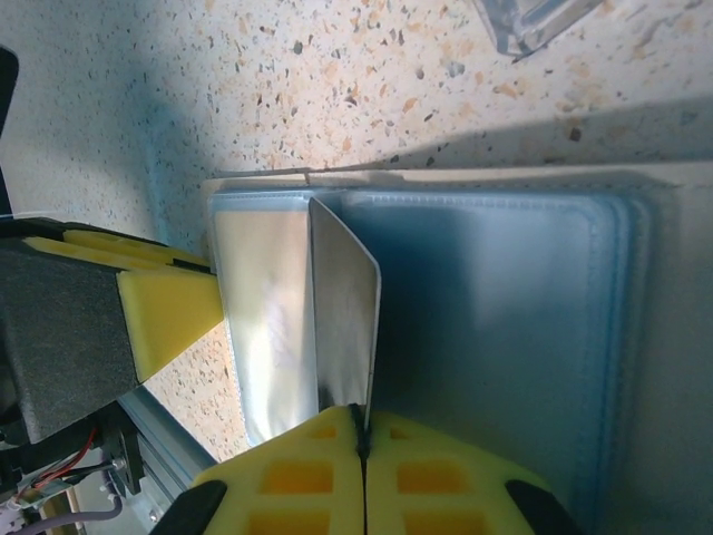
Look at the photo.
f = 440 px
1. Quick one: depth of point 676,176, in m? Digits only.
0.065
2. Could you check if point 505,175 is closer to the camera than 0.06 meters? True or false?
False
